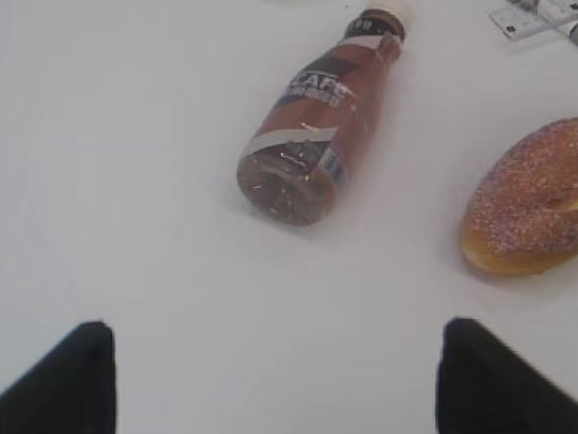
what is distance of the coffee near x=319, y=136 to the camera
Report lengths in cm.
The camera is 37.6 centimetres from the coffee near x=319, y=136.

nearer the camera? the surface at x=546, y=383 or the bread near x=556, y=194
The surface at x=546, y=383 is closest.

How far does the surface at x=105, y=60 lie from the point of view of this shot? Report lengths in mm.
Around 490 millimetres.

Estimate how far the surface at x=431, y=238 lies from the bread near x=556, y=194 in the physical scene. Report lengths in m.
0.075 metres or so.

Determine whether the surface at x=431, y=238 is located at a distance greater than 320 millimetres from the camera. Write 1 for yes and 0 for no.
1

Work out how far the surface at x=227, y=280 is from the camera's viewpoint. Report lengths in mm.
It's about 394 millimetres away.

